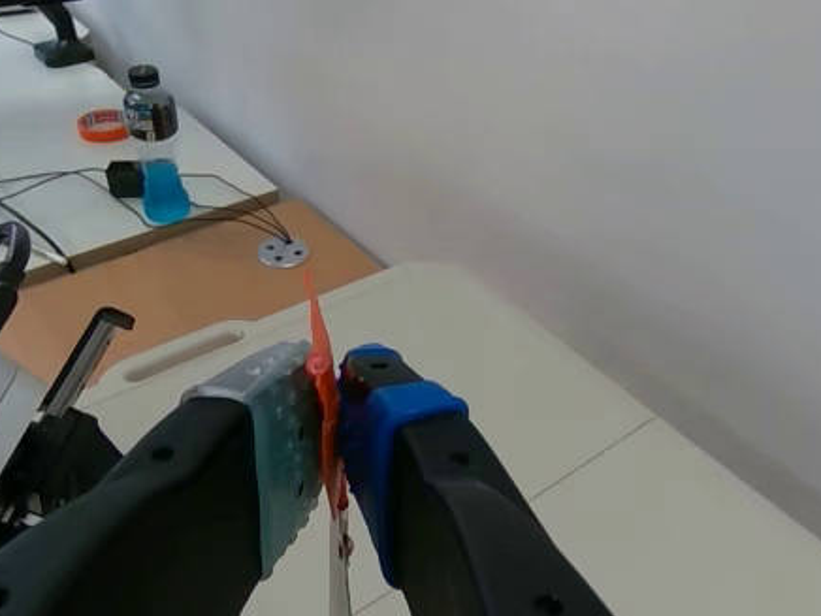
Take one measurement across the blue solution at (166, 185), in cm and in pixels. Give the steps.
True span ≈ 9.0 cm
Edges: (166, 161), (166, 223)
Span in the image = 223 − 161 = 62 px
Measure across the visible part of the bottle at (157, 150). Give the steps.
True span ≈ 22.6 cm
Edges: (141, 64), (172, 223)
Span in the image = √((172 − 141)² + (223 − 64)²) = 162 px
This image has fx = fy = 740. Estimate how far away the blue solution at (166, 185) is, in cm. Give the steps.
Depth = focal length × true span ÷ span in the image = 740 × 9.0 ÷ 62 = 107.4 cm
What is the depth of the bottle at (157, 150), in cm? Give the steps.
Depth = focal length × true span ÷ span in the image = 740 × 22.6 ÷ 162 = 103.2 cm
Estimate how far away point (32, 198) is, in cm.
111.3
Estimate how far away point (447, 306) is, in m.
0.668
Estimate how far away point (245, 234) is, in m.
1.107
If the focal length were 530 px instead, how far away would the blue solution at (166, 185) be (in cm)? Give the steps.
Depth = focal length × true span ÷ span in the image = 530 × 9.0 ÷ 62 = 76.9 cm
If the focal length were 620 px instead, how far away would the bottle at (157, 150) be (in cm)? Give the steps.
Depth = focal length × true span ÷ span in the image = 620 × 22.6 ÷ 162 = 86.5 cm
